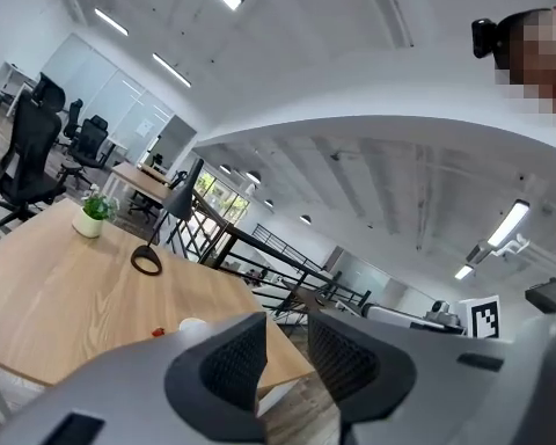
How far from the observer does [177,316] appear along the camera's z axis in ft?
1.704

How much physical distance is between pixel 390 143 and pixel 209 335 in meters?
3.207

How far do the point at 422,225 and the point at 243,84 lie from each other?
535.1 cm

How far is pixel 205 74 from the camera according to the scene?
356.8 cm

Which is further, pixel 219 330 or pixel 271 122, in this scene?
pixel 271 122

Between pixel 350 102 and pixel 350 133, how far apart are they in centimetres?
27.5

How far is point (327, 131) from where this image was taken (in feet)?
4.495

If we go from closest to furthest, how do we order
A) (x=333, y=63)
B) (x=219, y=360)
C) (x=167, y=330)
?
(x=219, y=360) < (x=167, y=330) < (x=333, y=63)

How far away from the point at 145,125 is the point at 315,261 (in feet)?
23.382

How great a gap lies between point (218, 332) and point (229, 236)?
1.612 meters

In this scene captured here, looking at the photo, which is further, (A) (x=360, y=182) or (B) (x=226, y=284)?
(A) (x=360, y=182)

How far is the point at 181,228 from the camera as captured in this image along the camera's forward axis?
2363 mm

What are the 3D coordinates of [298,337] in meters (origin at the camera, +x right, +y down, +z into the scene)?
(0.320, 1.873, 2.522)

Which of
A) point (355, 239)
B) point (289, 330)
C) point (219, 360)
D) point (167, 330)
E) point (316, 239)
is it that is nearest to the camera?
point (219, 360)

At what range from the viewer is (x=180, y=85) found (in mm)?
3837

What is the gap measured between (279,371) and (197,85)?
6008mm

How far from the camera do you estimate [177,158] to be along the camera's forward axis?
186.09 inches

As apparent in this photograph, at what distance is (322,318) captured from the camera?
0.313 ft

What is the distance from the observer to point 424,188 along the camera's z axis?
260.2cm

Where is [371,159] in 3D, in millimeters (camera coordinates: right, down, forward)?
(1768, -1208, 2980)

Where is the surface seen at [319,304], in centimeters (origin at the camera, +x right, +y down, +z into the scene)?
(52.9, 106.2, 210.9)

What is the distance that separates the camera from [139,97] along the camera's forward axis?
338.8 centimetres

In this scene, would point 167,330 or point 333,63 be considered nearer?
point 167,330
